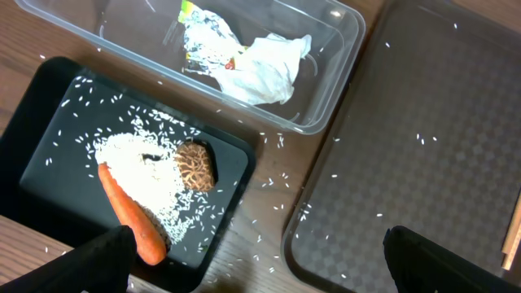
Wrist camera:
Of the black tray @ [54, 200] and the carrot, the fingers are closer to the carrot.
